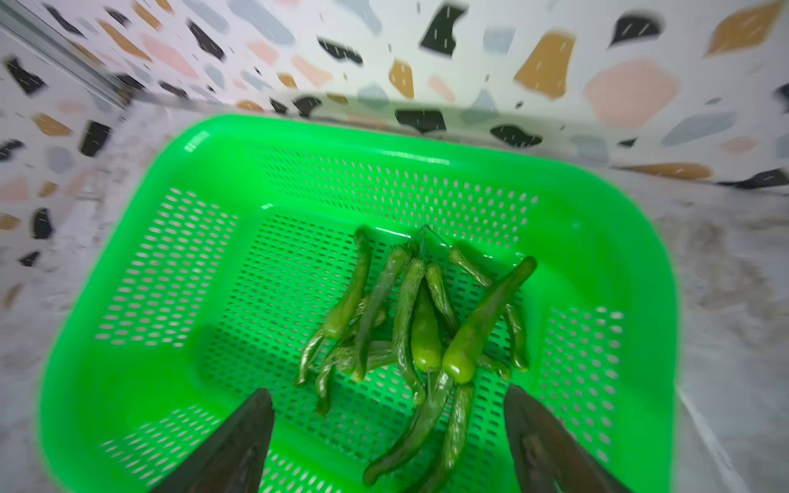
As a diptych made by cutting this image in two, which panel omits the part of the bright green basket at (220, 276), left or right? Right.
Starting at the middle of the photo, does the path to the bright green basket at (220, 276) head away from or towards the left border? Towards.
